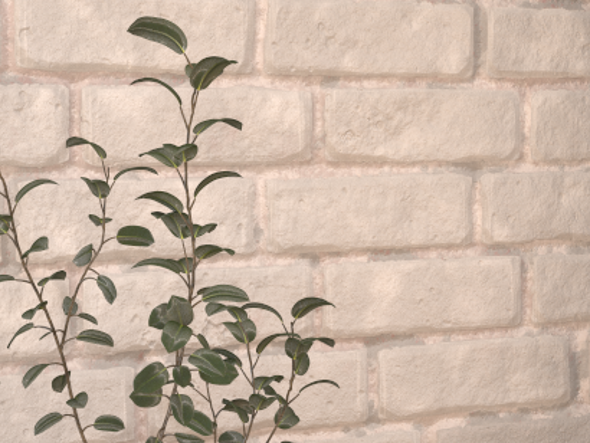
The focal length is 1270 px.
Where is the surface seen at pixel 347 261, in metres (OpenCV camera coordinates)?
(0.04, 0.03, 1.05)

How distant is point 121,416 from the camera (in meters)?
0.97

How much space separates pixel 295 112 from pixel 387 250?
0.46ft

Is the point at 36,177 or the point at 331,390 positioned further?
the point at 331,390

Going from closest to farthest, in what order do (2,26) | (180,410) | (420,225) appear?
(180,410) → (2,26) → (420,225)

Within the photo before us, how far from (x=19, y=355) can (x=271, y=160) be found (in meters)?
0.25

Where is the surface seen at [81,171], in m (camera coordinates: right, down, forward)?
(-0.16, -0.04, 0.95)

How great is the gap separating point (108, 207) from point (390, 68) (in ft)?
0.87

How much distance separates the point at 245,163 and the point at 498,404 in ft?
1.04

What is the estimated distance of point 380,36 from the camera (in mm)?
1047

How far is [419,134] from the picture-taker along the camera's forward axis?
107cm

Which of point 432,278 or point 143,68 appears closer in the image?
point 143,68

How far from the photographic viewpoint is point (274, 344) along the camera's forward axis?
3.36ft

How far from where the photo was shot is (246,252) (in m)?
1.01

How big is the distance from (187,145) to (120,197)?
28 centimetres

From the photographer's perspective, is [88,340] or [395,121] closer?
[88,340]

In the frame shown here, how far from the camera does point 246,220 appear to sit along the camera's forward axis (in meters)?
1.01

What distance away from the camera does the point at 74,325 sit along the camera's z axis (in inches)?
37.6

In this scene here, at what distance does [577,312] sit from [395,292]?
19 cm

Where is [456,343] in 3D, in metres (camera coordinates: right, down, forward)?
(0.14, 0.10, 1.09)

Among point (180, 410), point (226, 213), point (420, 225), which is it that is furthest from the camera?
point (420, 225)

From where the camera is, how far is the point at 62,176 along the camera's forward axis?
94cm

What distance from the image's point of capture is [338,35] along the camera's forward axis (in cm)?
103
